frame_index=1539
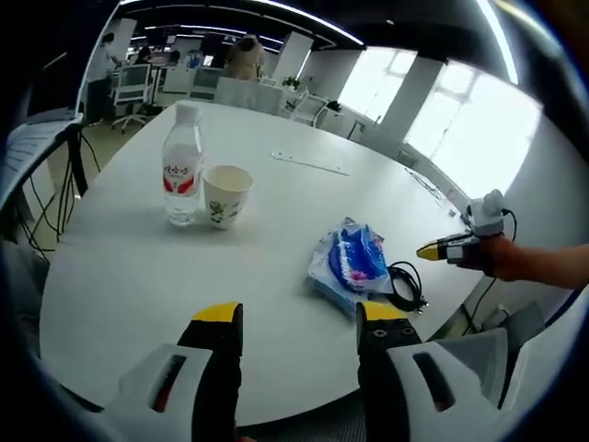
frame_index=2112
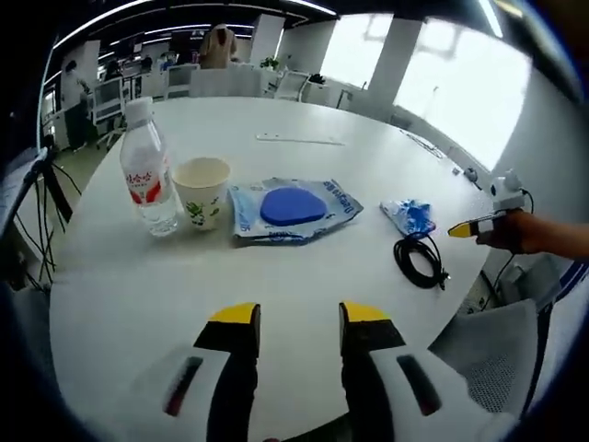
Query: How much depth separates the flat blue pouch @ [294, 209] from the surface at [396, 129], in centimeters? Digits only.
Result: 99.5
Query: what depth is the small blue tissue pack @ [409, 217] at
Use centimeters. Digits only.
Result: 35.8
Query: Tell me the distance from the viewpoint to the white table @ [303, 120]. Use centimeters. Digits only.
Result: 71.1
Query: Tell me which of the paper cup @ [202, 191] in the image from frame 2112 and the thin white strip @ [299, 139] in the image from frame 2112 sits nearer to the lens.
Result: paper cup
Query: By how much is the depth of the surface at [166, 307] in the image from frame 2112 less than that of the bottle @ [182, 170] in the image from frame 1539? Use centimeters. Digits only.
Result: 3.9
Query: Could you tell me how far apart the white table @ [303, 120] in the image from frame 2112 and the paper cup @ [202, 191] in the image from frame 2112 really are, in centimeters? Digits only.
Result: 64.8
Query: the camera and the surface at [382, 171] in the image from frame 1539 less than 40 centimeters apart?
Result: No
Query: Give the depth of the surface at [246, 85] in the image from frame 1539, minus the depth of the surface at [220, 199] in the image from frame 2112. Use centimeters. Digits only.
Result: 72.0
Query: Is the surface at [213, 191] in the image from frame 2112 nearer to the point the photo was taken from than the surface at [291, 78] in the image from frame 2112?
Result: Yes
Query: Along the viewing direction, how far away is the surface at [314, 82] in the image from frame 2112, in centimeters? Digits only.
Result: 293.7
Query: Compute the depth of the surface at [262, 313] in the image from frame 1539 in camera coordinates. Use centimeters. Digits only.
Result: 21.5
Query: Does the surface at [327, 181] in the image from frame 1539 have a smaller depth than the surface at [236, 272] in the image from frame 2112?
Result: No
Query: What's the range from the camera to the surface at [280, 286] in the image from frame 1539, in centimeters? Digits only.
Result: 25.3
